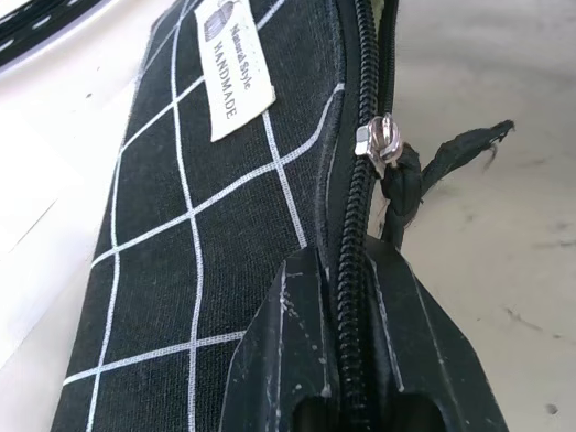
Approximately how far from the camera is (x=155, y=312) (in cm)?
12.9

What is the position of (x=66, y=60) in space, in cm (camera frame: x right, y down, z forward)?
(-14.9, -10.5, 29.8)

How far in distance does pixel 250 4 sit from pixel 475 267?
0.116 metres

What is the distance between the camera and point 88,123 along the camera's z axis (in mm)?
250

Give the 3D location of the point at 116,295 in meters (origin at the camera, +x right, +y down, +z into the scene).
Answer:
(-0.059, 0.028, 0.149)

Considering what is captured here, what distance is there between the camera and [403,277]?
0.230ft

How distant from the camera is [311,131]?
0.358 feet

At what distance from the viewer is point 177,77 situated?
0.177m

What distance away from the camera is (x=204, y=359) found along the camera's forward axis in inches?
4.26

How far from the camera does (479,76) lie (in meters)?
0.184

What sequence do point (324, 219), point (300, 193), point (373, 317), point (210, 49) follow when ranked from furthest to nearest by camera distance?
point (210, 49) > point (300, 193) > point (324, 219) > point (373, 317)

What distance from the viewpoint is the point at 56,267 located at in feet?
0.628

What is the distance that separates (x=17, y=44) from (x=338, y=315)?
32.4 centimetres

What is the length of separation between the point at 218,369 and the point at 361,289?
2.03 inches

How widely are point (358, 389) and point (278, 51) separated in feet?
0.340

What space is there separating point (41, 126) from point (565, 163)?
27.2 centimetres

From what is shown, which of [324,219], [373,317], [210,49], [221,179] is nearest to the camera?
[373,317]

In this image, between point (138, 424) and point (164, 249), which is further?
point (164, 249)

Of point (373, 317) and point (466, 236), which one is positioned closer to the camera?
point (373, 317)

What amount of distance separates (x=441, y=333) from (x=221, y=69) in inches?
4.84

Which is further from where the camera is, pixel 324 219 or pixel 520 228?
pixel 520 228

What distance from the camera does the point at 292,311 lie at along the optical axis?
6.5cm

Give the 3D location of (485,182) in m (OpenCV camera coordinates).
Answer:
(0.070, -0.012, 0.152)
